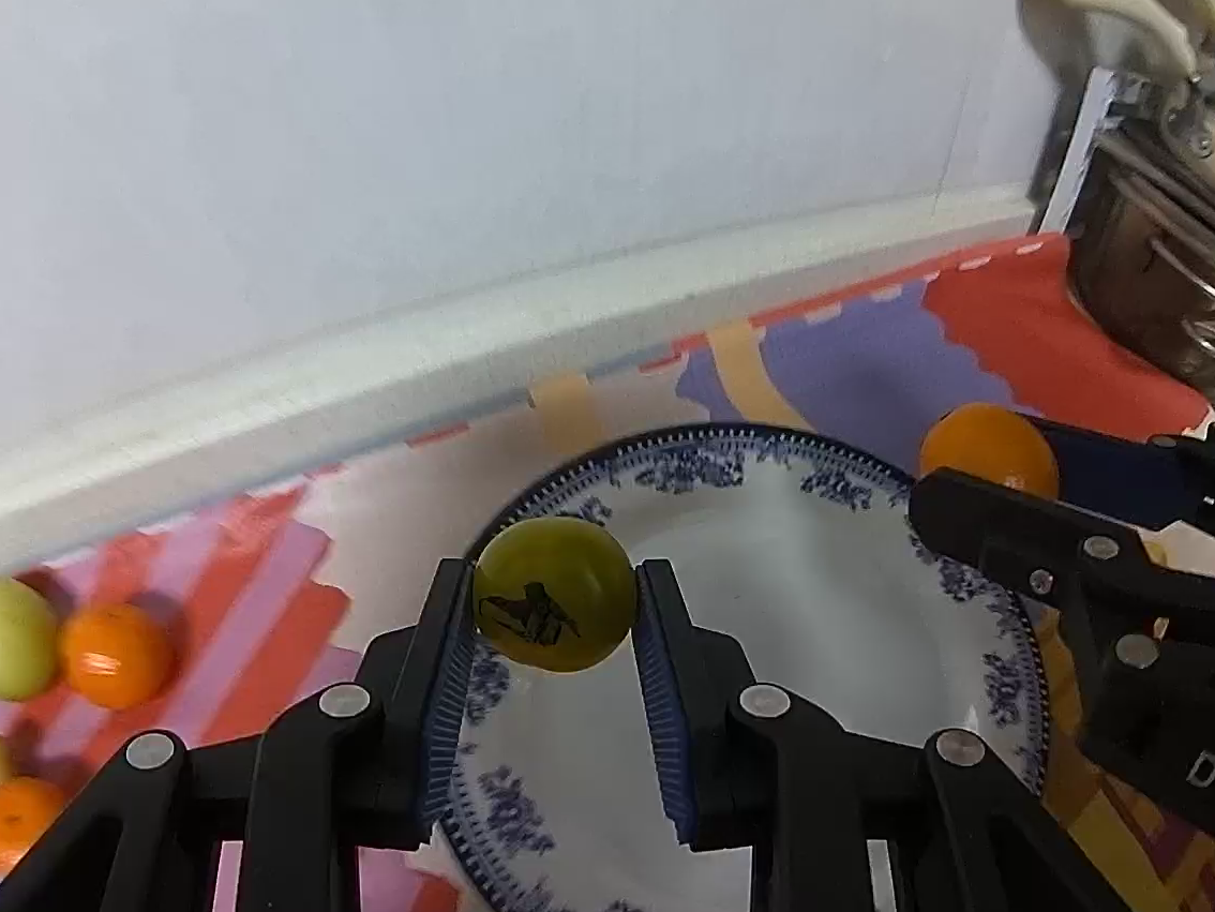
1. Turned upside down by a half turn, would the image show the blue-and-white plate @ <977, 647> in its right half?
no
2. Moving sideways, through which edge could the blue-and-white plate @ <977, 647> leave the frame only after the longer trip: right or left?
left
